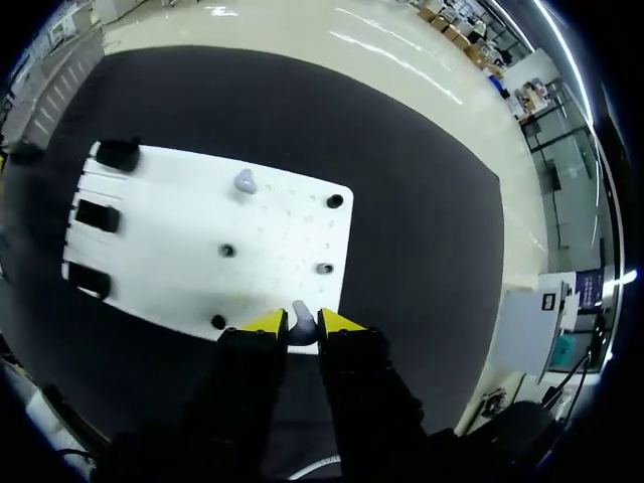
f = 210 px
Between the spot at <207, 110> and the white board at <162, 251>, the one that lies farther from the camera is the spot at <207, 110>.
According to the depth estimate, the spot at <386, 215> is 217 mm from the camera.
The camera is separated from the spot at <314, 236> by 185 mm.
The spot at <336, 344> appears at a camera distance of 89 mm.
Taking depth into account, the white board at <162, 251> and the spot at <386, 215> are 220 mm apart.
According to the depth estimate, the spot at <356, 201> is 208 mm from the camera.
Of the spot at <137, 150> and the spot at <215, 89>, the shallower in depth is the spot at <137, 150>.
